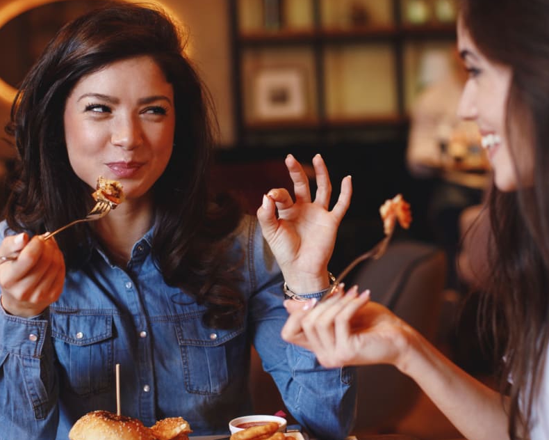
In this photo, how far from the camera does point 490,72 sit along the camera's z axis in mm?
1104

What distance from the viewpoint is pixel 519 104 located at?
1.06 m

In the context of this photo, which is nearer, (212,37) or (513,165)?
(513,165)

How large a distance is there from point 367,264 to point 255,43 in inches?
139

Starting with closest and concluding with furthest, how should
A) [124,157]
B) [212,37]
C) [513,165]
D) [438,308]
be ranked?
[513,165]
[124,157]
[438,308]
[212,37]

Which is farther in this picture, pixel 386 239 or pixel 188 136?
pixel 188 136

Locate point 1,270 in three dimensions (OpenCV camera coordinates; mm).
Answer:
(-457, 84, 1360)

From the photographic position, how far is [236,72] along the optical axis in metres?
6.30

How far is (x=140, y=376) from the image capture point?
1681 millimetres

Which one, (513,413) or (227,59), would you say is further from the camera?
(227,59)

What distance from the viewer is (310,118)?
6.43 m

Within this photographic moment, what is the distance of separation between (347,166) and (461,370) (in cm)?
474

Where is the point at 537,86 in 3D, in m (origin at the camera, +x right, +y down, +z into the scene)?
(0.33, -0.16, 1.02)

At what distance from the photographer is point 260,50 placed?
6357mm

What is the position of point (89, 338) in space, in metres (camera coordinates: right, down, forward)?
(-0.38, 0.24, 1.66)

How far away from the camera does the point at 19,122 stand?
1744 mm

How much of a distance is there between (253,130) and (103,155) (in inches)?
188

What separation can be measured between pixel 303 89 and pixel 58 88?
4807mm

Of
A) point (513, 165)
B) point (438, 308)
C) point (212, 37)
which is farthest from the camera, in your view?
point (212, 37)

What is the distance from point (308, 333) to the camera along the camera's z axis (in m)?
1.14

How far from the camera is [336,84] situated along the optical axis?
6449 millimetres

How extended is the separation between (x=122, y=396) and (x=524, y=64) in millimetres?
1052

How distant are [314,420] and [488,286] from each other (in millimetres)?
418
